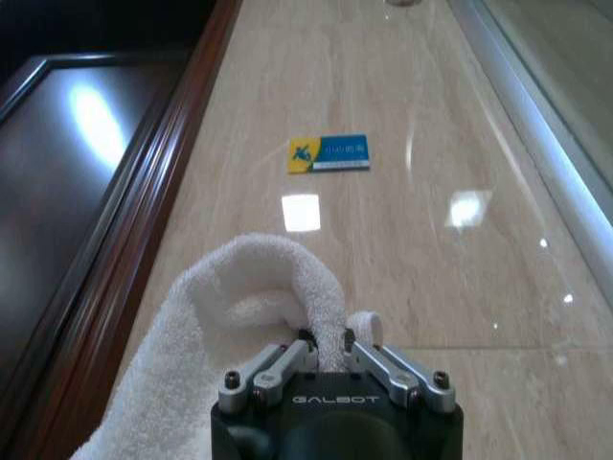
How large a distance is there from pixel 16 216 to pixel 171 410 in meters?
0.653

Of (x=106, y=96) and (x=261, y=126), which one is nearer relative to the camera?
(x=261, y=126)

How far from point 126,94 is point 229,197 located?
1.945 ft

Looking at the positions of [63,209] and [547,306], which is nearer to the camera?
[547,306]

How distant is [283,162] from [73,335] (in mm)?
306

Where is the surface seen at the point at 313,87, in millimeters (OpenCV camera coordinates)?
(10, -207, 585)

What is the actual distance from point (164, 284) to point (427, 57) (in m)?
0.571

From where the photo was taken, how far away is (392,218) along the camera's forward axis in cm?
40.4

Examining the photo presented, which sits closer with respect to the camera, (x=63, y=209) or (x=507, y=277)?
(x=507, y=277)

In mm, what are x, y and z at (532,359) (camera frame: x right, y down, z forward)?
(216, 91, 298)

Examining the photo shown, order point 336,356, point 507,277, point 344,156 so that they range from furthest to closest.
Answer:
point 344,156
point 507,277
point 336,356

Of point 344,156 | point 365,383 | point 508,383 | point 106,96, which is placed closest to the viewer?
point 365,383

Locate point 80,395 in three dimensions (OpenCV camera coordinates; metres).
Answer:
(-0.213, 0.113, 0.289)

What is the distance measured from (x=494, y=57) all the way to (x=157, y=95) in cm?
77.7

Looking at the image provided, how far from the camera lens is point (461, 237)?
381 millimetres

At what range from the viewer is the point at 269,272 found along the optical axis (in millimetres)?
208

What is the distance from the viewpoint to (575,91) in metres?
0.441

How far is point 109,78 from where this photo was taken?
894mm

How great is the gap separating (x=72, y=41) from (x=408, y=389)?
4.305 feet

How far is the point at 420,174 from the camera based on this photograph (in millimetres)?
443

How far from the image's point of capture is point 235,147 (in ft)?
1.665

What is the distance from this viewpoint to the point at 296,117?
21.19 inches

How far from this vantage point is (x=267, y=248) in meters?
0.207
